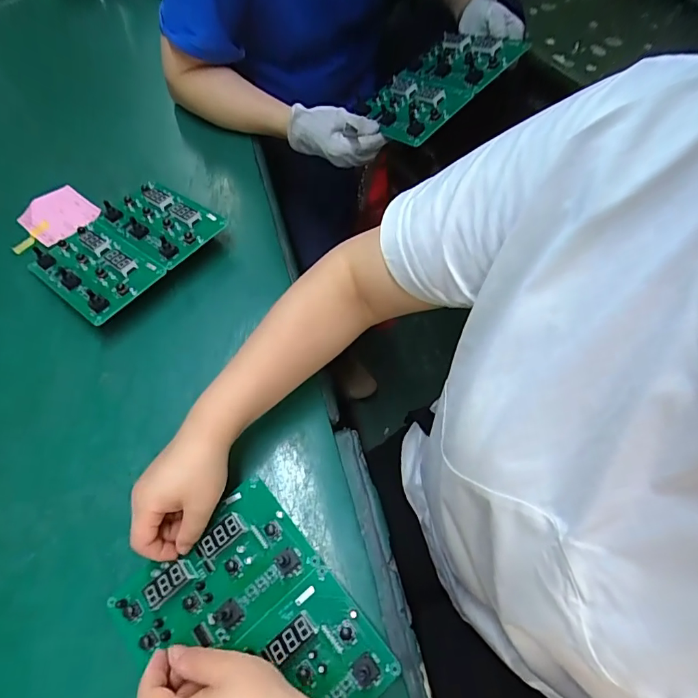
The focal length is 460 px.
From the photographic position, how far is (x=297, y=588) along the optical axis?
39.1 cm

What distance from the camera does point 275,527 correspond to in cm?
41.0

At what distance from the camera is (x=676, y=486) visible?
21.1cm

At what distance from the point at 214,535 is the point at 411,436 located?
0.917 feet

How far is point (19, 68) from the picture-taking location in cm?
94.6

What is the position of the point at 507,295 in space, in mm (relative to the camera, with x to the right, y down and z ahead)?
(99, -33, 289)

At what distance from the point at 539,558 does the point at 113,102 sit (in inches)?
47.16

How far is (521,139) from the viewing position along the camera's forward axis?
0.276 m

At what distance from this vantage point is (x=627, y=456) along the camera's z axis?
226 mm

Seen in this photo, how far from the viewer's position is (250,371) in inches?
16.07

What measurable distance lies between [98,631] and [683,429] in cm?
46.1

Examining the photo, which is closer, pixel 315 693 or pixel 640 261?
pixel 640 261

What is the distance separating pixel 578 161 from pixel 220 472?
347 mm

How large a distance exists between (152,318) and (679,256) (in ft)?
1.628

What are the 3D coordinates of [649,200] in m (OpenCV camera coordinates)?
(0.145, -0.072, 0.223)

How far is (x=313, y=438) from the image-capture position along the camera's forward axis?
48.6 centimetres

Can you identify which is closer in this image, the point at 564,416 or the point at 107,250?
the point at 564,416

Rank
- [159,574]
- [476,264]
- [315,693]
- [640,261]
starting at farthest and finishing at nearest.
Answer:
1. [159,574]
2. [315,693]
3. [476,264]
4. [640,261]

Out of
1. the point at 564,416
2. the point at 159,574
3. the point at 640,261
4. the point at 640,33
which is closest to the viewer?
the point at 640,261

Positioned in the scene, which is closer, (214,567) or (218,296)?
(214,567)

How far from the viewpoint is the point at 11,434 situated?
486 mm

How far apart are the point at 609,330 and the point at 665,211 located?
6.1 centimetres

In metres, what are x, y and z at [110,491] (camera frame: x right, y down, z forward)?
(-0.232, 0.139, 0.449)
